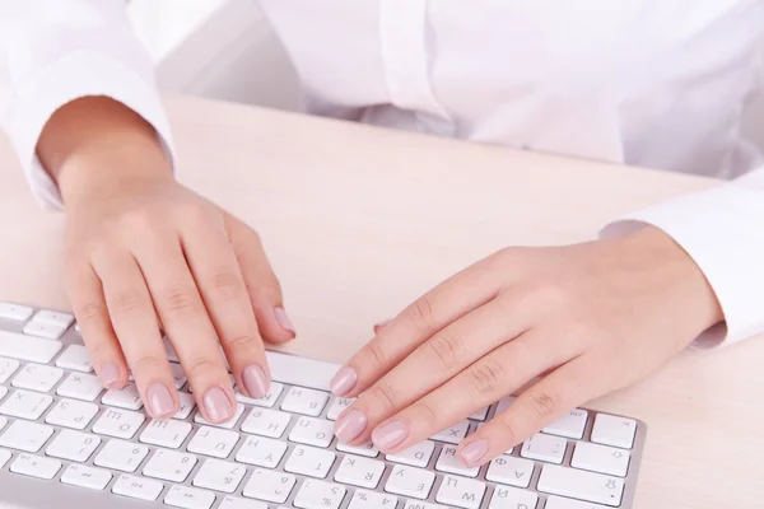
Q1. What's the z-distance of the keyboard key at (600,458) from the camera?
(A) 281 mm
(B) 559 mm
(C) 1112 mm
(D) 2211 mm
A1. (B)

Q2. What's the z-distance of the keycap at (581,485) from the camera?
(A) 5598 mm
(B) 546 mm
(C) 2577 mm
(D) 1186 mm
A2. (B)

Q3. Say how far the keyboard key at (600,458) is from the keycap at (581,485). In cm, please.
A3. 1.7 cm

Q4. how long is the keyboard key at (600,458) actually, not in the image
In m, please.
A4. 0.020 m

